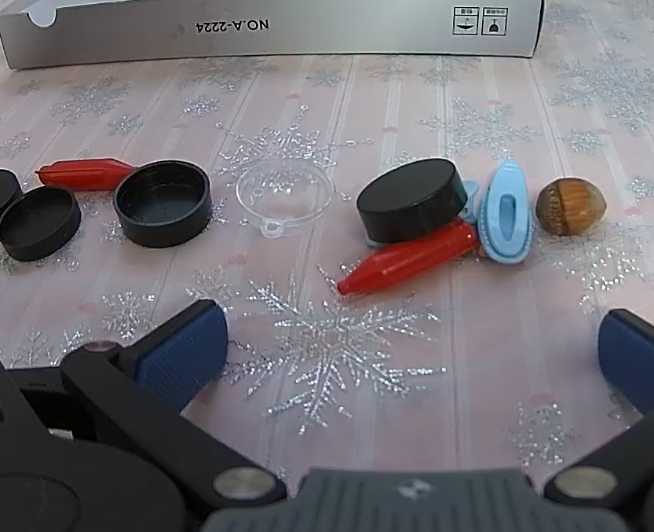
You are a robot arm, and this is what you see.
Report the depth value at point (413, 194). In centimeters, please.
About 17.0 cm from the camera.
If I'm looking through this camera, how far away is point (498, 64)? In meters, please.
Roughly 0.262 m.
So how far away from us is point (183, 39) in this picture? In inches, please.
Around 10.8 in.
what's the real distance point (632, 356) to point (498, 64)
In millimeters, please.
Roughly 192 mm.
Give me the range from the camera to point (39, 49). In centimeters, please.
Point (39, 49) sits about 28.6 cm away.
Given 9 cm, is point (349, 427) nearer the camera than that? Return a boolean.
False
